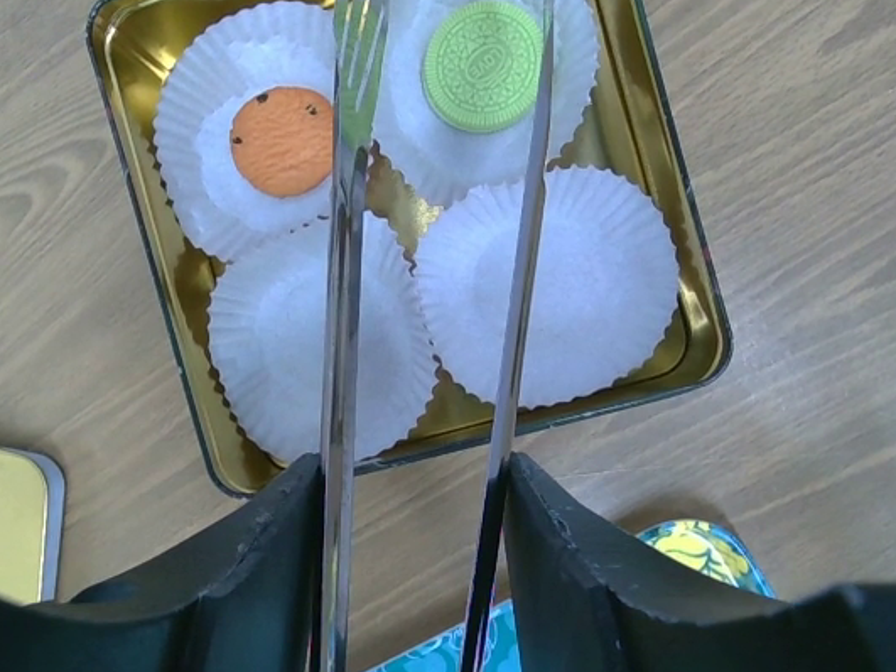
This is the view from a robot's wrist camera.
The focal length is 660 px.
Prompt: To centre the gold tin at <142, 24> in a zoomed-in view, which direction should the view window pan, left or right? Answer in JSON.
Response: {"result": "left"}

Prompt: If the photo were mistakenly rotated 180 degrees and then flipped top-to-bottom, which side of centre would the orange cookie at <282, 132> be on, left or right? Answer in JSON.
Response: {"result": "right"}

